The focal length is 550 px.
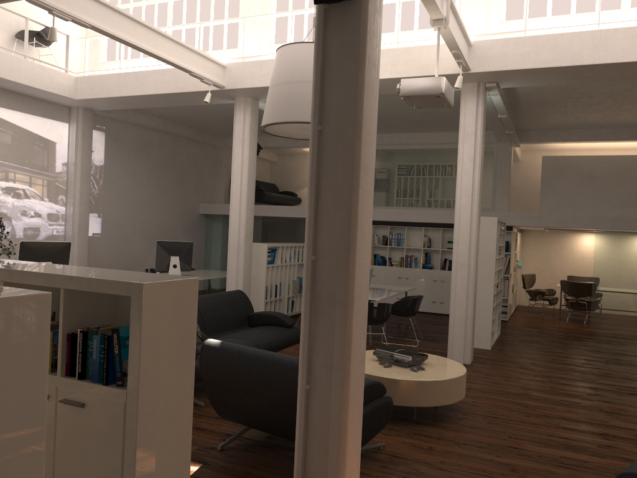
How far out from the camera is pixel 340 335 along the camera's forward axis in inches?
157

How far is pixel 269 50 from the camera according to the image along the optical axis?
38.8 feet

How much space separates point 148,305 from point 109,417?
0.71 meters

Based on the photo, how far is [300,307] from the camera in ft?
47.1

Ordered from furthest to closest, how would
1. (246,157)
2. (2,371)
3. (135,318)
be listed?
1. (246,157)
2. (135,318)
3. (2,371)

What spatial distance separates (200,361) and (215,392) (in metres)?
0.33

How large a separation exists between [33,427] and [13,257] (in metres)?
11.3

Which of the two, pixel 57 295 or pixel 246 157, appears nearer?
pixel 57 295

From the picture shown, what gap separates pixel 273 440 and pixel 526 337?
884 cm

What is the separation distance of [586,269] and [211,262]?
41.4 feet

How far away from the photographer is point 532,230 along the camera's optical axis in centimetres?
1903

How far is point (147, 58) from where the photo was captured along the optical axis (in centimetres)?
1324

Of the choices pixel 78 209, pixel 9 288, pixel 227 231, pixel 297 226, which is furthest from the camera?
pixel 297 226

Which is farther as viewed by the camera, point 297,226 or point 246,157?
point 297,226

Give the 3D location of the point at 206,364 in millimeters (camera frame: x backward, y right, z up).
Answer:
(-5365, -1092, -1219)

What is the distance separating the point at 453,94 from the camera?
7276 millimetres

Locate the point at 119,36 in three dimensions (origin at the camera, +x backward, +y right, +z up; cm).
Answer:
(-833, -300, 306)

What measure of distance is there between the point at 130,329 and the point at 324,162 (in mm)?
1772

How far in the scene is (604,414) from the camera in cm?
733

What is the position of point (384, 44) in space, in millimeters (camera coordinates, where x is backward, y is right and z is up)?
(-9761, 1161, 3440)

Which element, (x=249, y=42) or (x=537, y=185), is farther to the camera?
(x=537, y=185)

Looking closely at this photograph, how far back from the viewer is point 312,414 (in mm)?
4061

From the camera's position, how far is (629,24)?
30.0ft
